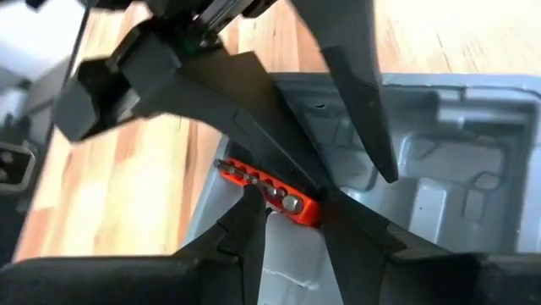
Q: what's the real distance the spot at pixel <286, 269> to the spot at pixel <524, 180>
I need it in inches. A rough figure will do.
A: Roughly 4 inches.
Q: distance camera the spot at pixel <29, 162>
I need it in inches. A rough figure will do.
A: Estimated at 12 inches.
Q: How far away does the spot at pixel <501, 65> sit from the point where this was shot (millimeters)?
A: It's roughly 104 millimeters from the lens.
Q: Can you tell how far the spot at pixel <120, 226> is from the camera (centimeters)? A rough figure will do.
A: About 20 centimeters from the camera.
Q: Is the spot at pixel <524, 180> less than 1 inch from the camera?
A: No.
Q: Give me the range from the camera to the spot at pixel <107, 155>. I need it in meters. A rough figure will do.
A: Roughly 0.24 meters.
